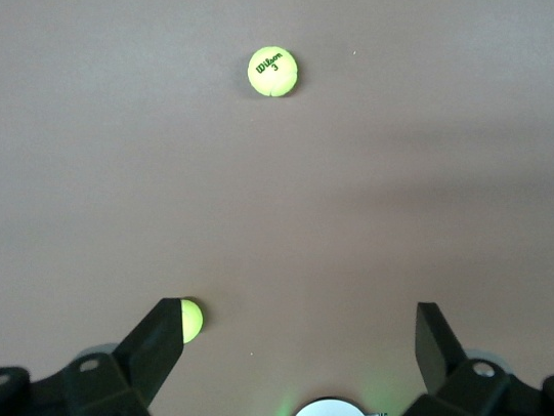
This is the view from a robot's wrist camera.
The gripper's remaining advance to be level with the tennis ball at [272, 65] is 383 mm.
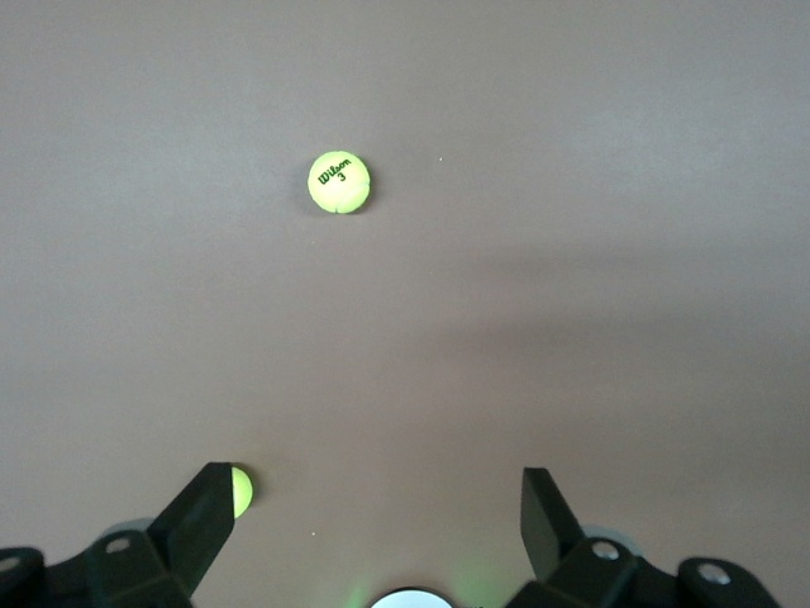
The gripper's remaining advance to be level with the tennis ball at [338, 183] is 380 mm.
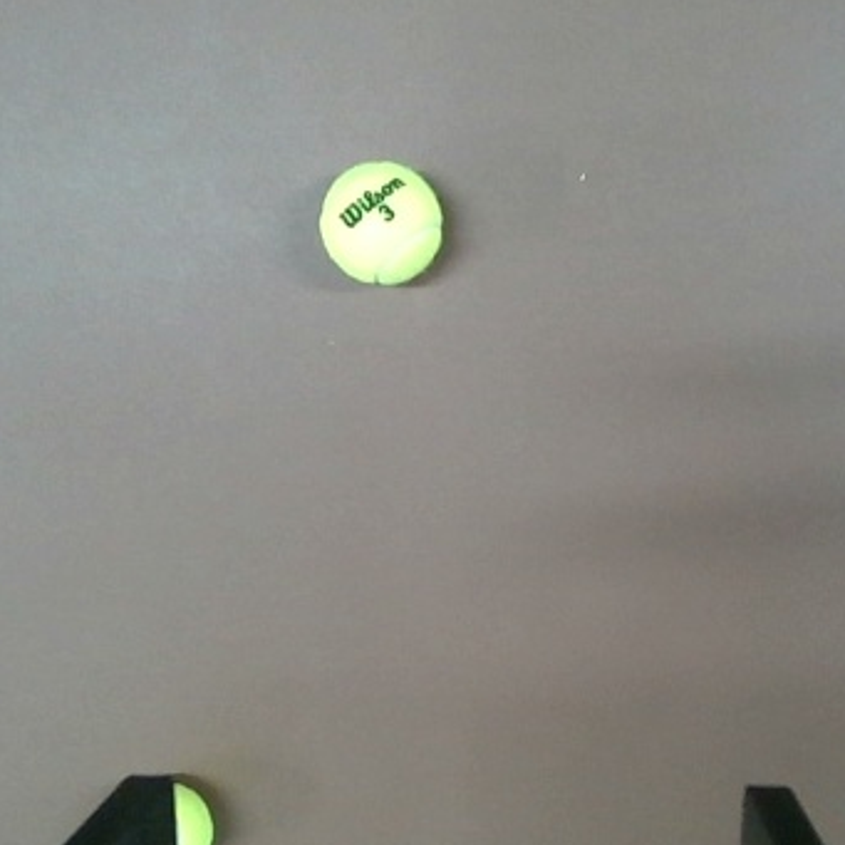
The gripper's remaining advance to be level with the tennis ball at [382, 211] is 374 mm.
